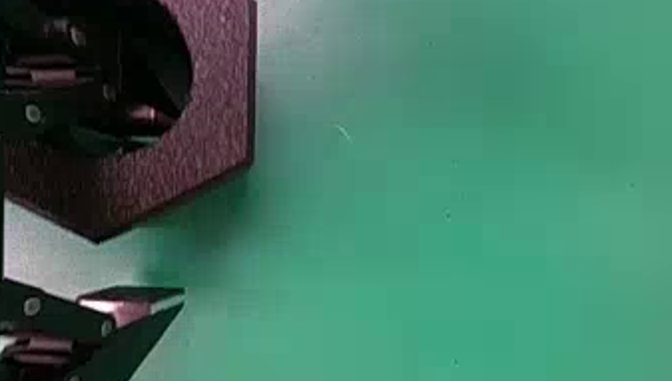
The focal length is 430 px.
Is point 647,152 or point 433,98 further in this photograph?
point 647,152

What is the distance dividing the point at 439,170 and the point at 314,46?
0.079 metres

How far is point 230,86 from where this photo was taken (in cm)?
13.2

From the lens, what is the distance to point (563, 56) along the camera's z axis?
8.55 inches

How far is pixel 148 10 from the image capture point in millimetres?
135

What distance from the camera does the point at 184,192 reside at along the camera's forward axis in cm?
13.0

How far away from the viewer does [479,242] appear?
0.206 meters

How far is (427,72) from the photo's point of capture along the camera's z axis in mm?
200

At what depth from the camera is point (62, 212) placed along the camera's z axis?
0.406ft

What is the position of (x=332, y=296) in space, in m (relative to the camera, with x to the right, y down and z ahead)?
(-0.002, 0.047, 0.190)

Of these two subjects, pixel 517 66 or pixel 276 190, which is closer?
pixel 276 190

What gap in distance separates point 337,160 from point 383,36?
0.060m

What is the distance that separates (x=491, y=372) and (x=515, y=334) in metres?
0.023

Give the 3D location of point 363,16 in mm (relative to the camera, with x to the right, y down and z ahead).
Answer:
(13, -77, 194)

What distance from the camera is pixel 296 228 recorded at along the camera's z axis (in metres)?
0.187

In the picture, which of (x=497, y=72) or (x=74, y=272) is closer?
(x=74, y=272)

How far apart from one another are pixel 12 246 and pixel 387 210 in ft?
0.482

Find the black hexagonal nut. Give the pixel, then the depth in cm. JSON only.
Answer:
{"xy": [218, 84], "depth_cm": 13.1}
